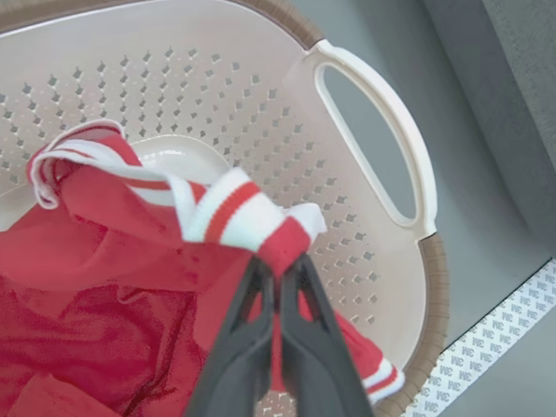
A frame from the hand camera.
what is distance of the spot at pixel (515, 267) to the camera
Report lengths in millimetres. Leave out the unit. 386
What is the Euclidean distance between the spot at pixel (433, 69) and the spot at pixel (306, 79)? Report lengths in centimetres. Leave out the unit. 22
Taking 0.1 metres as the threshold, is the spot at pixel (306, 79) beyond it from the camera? Yes.
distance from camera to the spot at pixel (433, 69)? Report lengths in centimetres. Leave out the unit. 40
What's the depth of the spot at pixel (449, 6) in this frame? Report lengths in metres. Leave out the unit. 0.35
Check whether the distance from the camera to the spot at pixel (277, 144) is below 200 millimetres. No.
